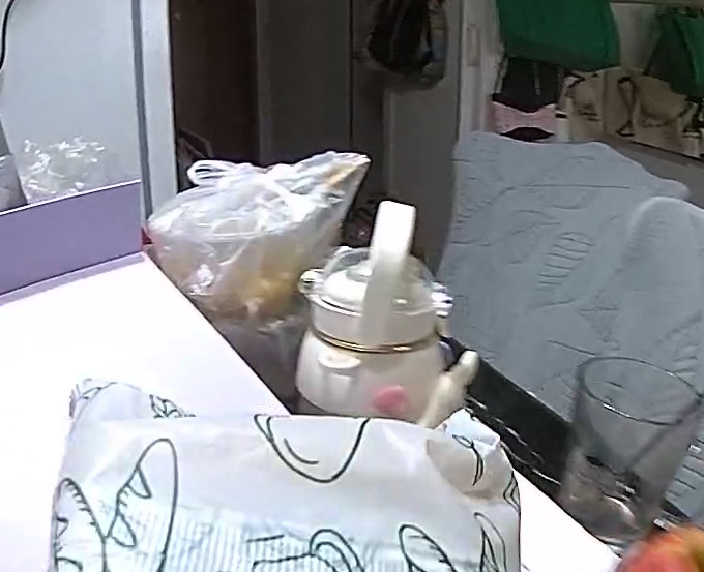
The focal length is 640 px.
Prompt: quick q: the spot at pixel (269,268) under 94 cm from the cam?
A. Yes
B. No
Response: A

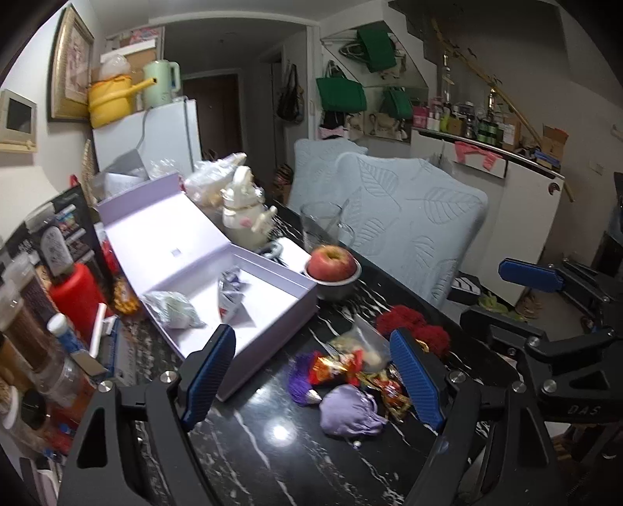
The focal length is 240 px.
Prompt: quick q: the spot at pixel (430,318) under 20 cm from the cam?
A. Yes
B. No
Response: B

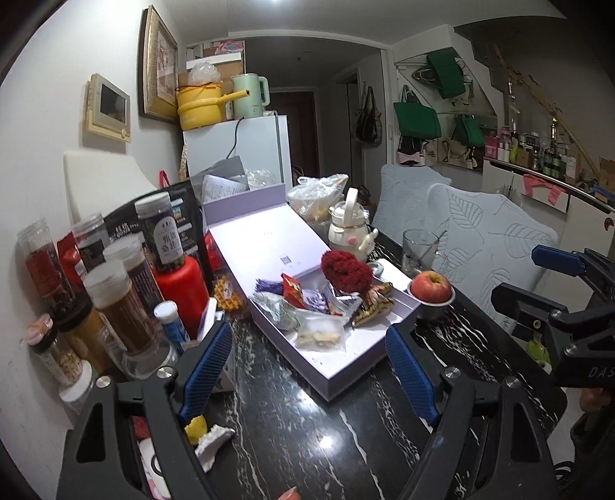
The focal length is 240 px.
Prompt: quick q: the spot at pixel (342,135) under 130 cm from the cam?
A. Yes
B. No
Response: B

